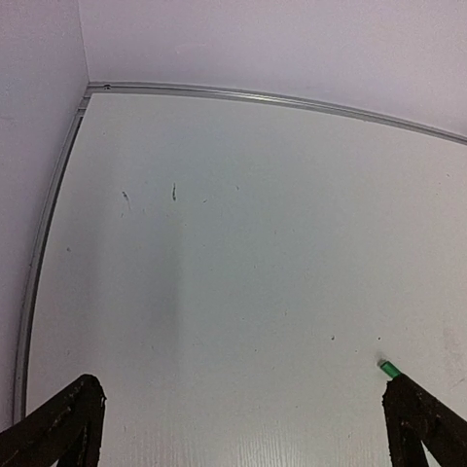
> how far in front of the tool tip is the whiteboard seen at (242, 250), along the approach
Roughly is fine.
28 centimetres along the approach axis.
